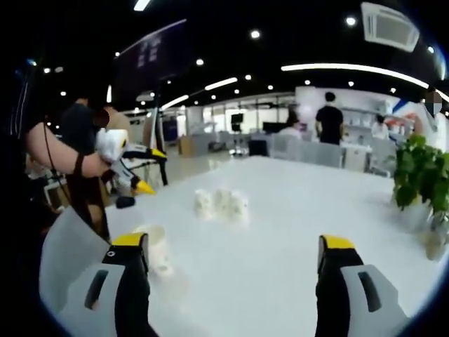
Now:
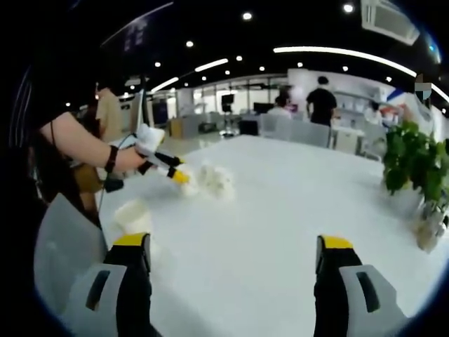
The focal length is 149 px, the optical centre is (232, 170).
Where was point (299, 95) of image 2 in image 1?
[308, 114]
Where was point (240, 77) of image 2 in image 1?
[249, 96]
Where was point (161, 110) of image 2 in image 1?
[170, 127]
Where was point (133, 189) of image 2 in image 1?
[145, 207]
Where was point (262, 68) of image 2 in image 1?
[270, 87]
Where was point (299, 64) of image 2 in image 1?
[307, 82]
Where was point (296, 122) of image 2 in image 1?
[306, 142]
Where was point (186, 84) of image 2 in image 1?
[196, 102]
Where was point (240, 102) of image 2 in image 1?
[249, 121]
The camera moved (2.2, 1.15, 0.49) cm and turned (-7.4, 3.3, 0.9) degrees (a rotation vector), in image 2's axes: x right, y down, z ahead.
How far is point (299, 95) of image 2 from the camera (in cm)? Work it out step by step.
In image 1: (308, 114)
Lens distortion: too large to triangulate
Estimated depth ~ 283.5 cm
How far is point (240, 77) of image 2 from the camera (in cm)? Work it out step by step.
In image 1: (249, 96)
Lens distortion: too large to triangulate
Estimated depth ~ 522.8 cm
